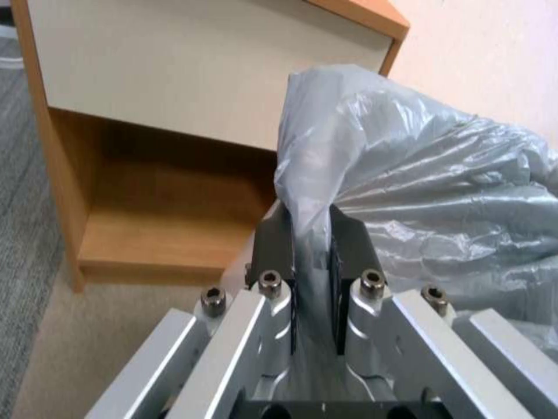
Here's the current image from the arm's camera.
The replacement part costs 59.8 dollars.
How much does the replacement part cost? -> 59.8 dollars
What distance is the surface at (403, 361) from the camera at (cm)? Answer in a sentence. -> I'd estimate 7.7 cm.
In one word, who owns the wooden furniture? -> Unknown; the photo can't tell.
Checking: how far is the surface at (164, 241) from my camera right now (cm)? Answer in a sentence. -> Its depth is about 50.3 cm.
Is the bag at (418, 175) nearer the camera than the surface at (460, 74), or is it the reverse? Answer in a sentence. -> The bag at (418, 175) is closer.
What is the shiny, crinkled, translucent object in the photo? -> It is a plastic bag.
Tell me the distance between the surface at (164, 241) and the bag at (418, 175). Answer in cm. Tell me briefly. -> Around 45.1 cm, point to point.
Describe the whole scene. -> A gripper with silver metal arms and black fingers is pinching a crumpled grey plastic bag. Behind it is a piece of wooden furniture with a pale front panel and an open compartment. The floor is beige, with a strip of grey carpet at the left.
